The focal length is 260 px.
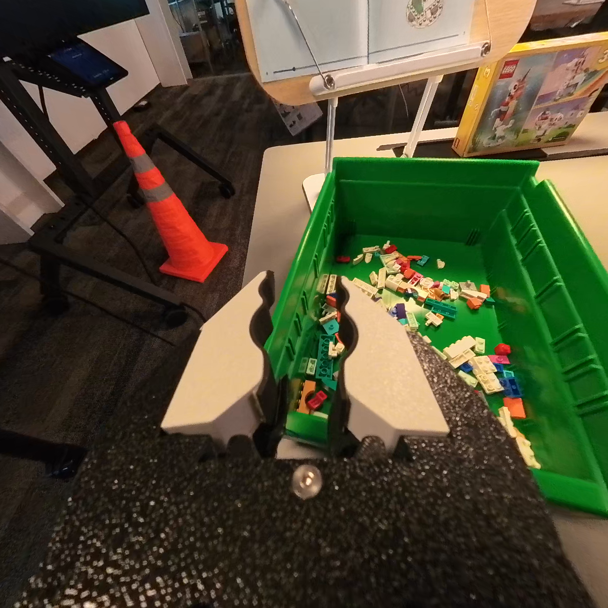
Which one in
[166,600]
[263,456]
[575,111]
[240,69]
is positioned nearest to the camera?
[166,600]

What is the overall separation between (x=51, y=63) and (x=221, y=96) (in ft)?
10.734

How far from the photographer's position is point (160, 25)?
348.5cm

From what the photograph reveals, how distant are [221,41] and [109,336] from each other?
17.830 ft

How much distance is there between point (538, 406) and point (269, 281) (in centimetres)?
22.9

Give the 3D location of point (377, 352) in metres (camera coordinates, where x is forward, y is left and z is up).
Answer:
(0.085, -0.025, -0.016)

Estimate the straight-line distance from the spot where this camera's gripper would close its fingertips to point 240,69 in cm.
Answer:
557.8

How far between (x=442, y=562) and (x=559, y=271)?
0.831 ft

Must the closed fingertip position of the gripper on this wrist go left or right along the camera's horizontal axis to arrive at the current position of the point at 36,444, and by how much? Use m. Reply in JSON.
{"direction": "left", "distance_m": 0.376}

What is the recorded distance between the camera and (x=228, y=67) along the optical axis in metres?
4.198

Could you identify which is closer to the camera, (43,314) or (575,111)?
(575,111)

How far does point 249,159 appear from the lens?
7.337 ft

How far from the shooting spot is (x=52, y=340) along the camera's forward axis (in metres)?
1.247

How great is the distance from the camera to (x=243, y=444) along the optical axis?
0.192ft

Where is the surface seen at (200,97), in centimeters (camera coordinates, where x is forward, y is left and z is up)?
(349.3, 142.0, 283.4)

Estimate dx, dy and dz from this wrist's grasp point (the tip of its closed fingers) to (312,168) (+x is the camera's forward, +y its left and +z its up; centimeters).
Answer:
(34.9, -1.6, 25.2)

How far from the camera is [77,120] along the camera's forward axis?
99.41 inches

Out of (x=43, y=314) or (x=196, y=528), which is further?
(x=43, y=314)

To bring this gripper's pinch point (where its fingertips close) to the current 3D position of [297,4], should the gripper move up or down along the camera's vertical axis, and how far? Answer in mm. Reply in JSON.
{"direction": "up", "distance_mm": 271}

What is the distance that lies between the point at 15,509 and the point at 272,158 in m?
1.366

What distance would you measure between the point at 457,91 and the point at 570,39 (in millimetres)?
2334

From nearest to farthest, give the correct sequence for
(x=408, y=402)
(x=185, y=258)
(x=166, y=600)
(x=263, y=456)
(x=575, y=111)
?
1. (x=166, y=600)
2. (x=408, y=402)
3. (x=263, y=456)
4. (x=575, y=111)
5. (x=185, y=258)

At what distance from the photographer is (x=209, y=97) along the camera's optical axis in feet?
11.329

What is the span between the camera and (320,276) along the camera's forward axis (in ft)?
0.899

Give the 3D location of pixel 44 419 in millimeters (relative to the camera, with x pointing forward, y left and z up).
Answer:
(1016, 1035, -461)

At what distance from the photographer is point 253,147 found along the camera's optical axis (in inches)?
92.84
